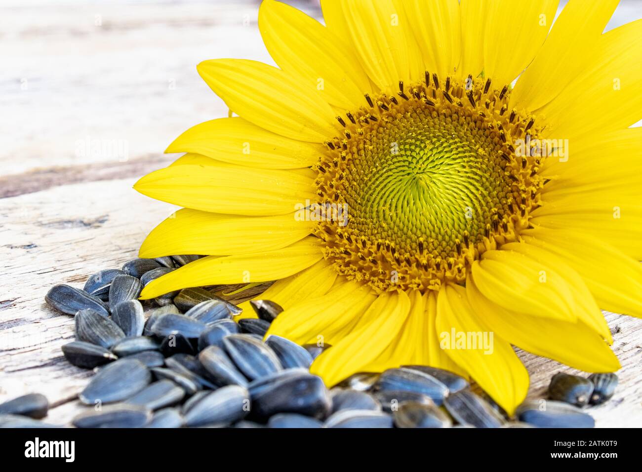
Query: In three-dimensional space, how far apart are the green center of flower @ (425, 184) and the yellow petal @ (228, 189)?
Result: ~0.034 meters.
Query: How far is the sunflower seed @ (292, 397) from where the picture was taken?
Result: ~0.144 meters.
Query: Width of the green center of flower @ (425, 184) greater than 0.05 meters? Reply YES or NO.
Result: NO.
